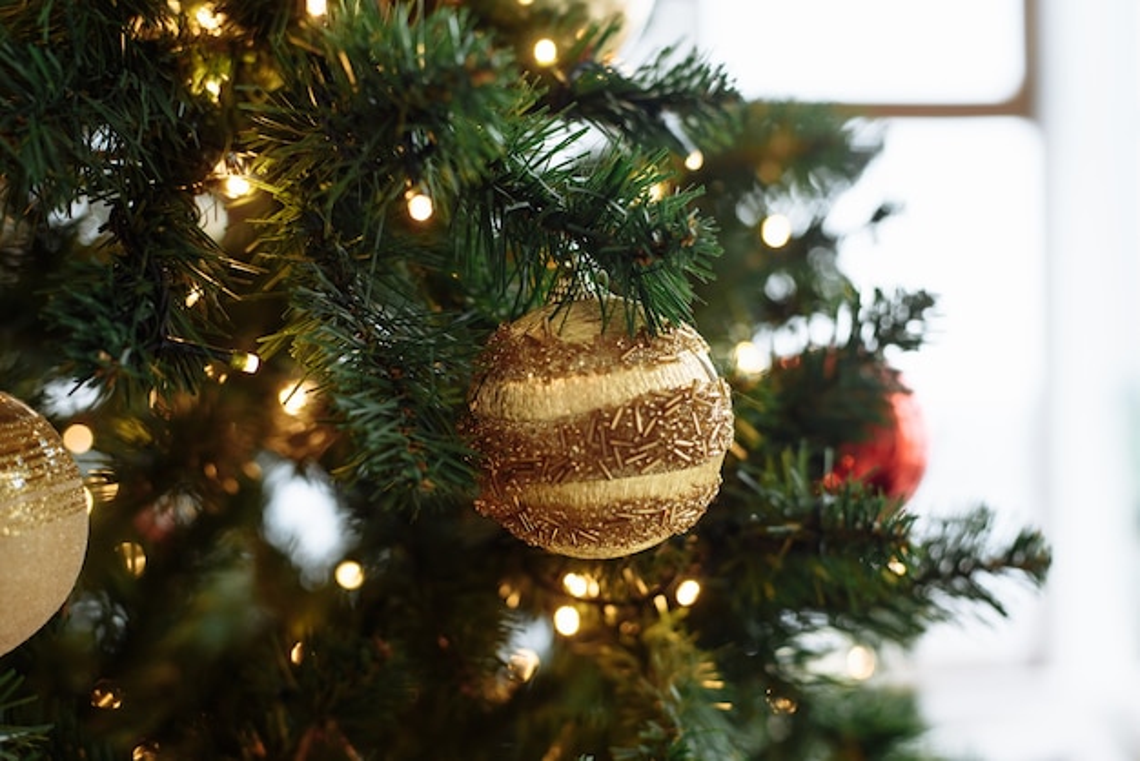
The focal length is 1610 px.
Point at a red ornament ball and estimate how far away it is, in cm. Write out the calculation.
Location: (887, 452)
Endpoints: (834, 487), (920, 406)
Size in the image = sqrt((920 - 834)**2 + (487 - 406)**2) = 118 px
True size ~ 5.2 cm
Distance = focal length * true size / size in the image = 1610 * 5.2 / 118 = 70.9 cm
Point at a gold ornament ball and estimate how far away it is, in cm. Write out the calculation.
Location: (598, 430)
Endpoints: (470, 395), (720, 465)
Size in the image = sqrt((720 - 470)**2 + (465 - 395)**2) = 260 px
True size ~ 7.7 cm
Distance = focal length * true size / size in the image = 1610 * 7.7 / 260 = 47.7 cm
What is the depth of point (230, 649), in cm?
68.0
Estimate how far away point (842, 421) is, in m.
0.690
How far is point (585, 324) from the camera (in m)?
0.492
